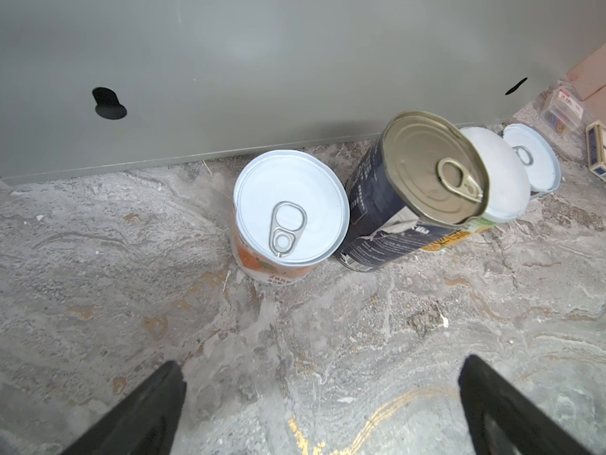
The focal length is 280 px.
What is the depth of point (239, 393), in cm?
18.4
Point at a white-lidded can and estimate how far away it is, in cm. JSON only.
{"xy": [291, 202], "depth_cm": 17.9}
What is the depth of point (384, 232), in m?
0.168
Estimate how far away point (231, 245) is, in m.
0.212
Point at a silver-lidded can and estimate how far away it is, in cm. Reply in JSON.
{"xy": [417, 186], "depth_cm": 15.8}
